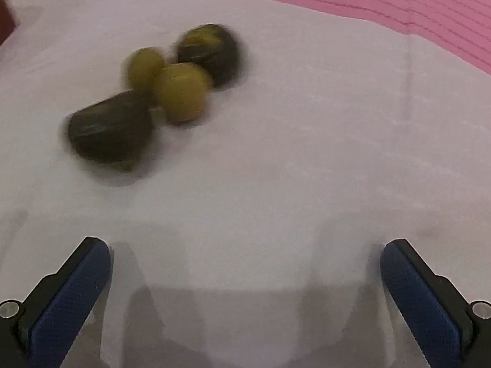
how wide the green fruit at (180,88) is?
1: 0.2 inches
2: 0.3 inches
3: 0.5 inches
4: 0.9 inches
Answer:
4
Give an estimate of the distance between the dark brown fruit at (111,131) and the green fruit at (180,88).
1: 1.4 inches
2: 2.2 inches
Answer:
1
